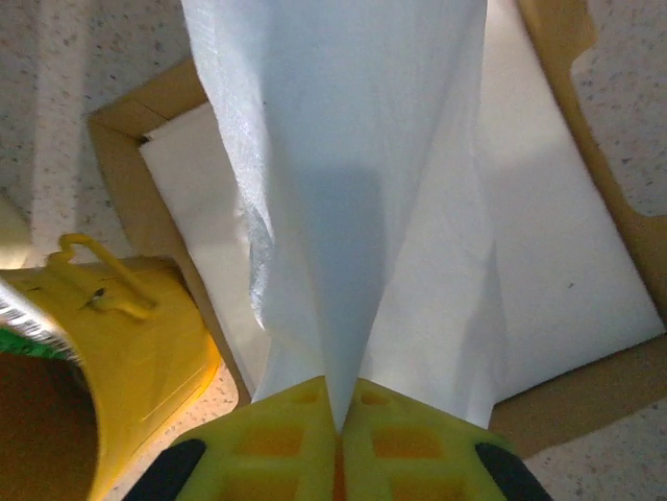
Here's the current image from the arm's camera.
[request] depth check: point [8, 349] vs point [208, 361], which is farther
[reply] point [208, 361]
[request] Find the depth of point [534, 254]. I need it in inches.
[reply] 8.0 inches
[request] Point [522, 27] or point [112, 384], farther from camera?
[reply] point [522, 27]
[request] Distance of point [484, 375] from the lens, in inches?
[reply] 8.0 inches
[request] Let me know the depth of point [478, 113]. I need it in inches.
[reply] 7.9 inches
